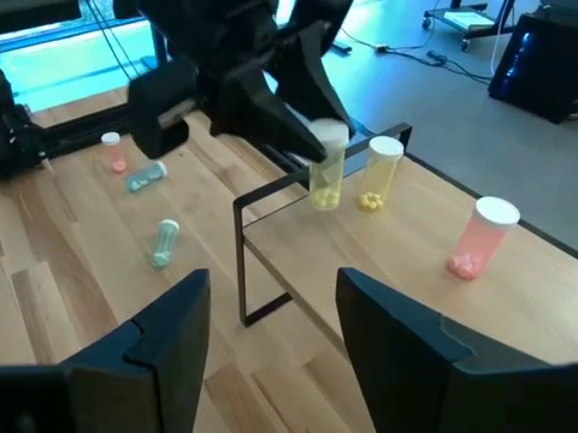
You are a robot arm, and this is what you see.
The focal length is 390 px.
Question: Which side of the small medicine bottle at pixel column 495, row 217 is the white cap at pixel column 385, row 146 on in the image, left or right?
Answer: Left.

Question: In the image, to move the small medicine bottle to the white cap at pixel column 385, row 146, is the direction down or up?
Answer: Up.

Question: So if the arm pushes the gripper 50 cm forward, do the fingertips end up past the white cap at pixel column 385, row 146 or not? Return a boolean.
Answer: True

